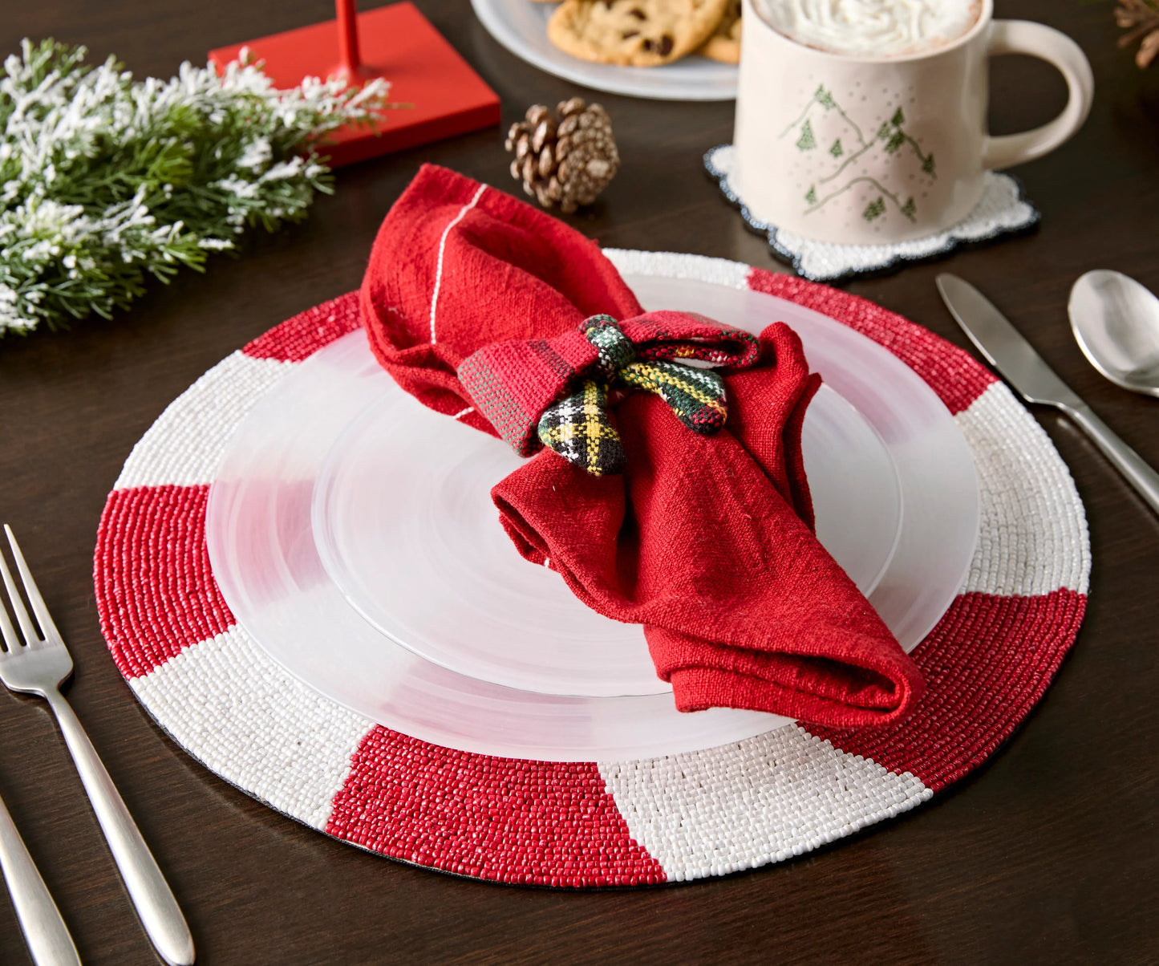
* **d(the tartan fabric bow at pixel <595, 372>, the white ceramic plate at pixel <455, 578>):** 9.2 centimeters
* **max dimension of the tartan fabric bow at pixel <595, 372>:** 10.3 centimeters
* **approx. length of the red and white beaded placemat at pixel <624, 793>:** 33.4 centimeters
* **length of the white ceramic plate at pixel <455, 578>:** 28.8 centimeters
